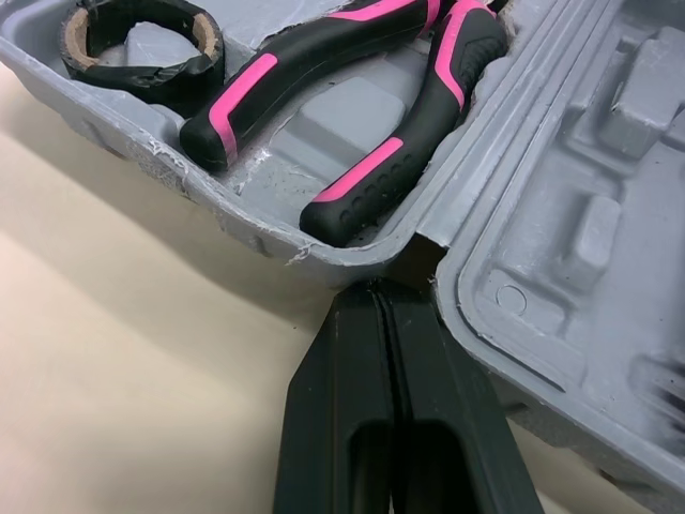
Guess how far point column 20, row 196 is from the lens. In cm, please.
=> I'd say 10.3 cm.
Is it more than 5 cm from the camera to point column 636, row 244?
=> Yes.
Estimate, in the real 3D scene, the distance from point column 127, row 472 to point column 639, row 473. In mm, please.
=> It's about 92 mm.
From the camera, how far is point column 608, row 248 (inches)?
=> Approximately 3.8 in.
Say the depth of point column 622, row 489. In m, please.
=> I'd say 0.078 m.
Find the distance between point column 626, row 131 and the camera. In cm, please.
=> 11.5 cm or so.
